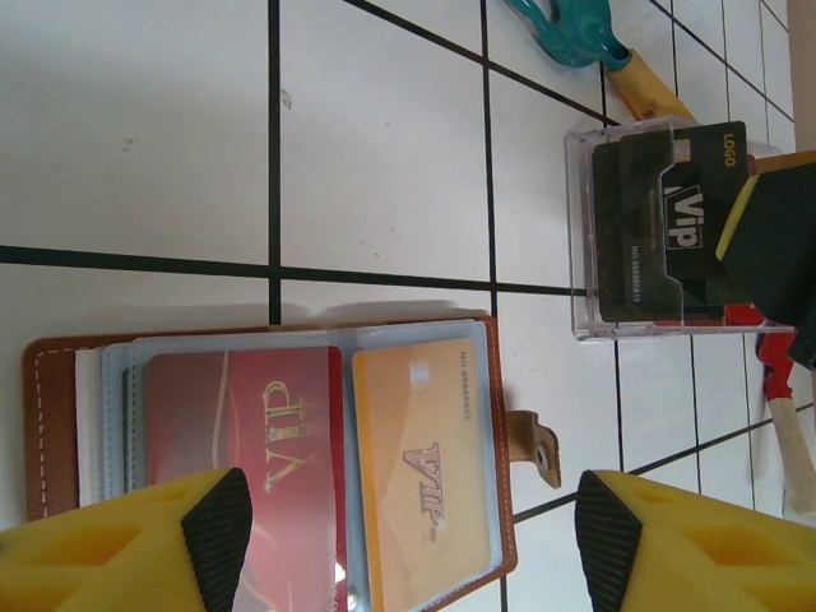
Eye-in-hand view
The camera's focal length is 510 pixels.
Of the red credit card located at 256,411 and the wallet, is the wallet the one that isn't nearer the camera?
yes
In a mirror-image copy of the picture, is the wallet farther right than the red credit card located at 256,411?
no
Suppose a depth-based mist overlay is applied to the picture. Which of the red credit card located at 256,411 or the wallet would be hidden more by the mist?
the wallet
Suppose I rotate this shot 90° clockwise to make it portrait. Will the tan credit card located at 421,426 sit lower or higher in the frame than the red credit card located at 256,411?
lower
